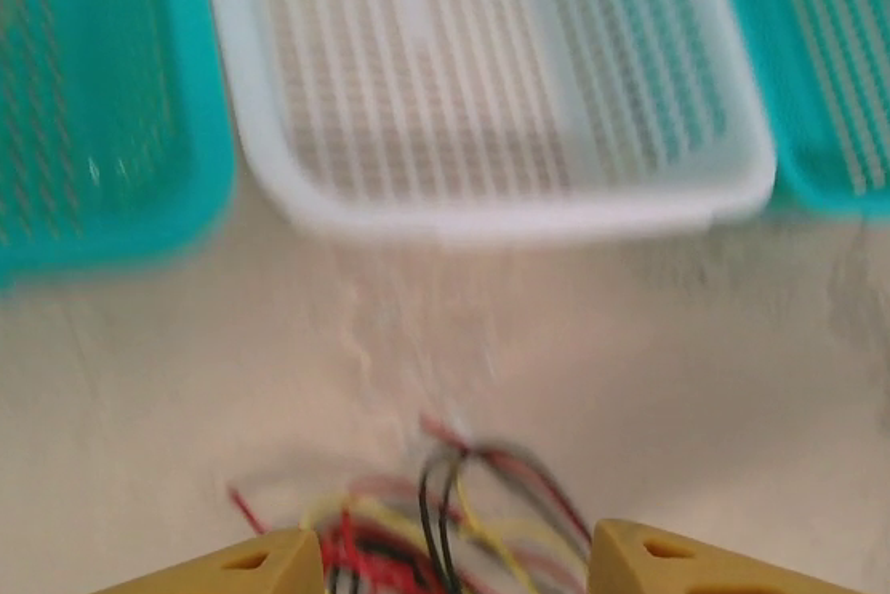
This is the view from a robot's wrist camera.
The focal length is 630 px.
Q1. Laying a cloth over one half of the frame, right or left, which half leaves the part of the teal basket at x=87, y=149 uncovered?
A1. Right.

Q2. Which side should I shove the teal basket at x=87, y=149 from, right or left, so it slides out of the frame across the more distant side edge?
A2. Left.

